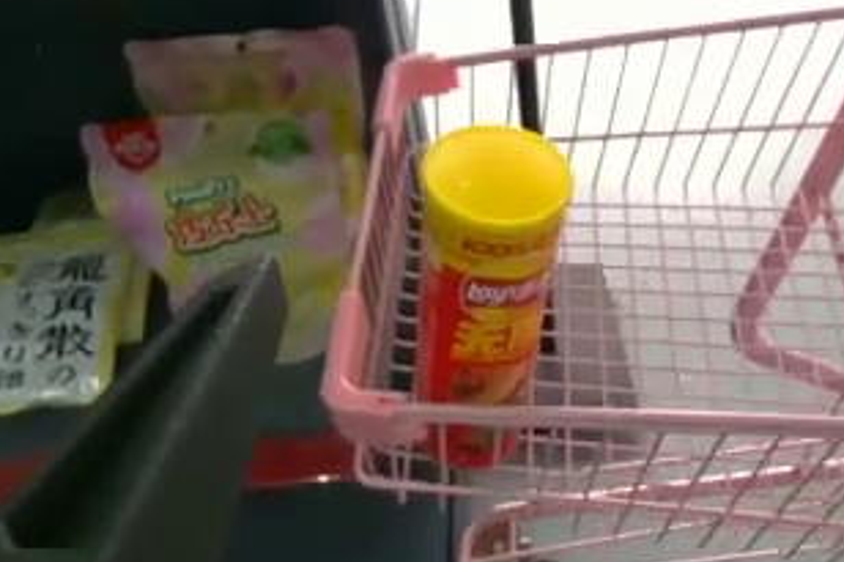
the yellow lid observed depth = 395 millimetres
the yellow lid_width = 65 millimetres
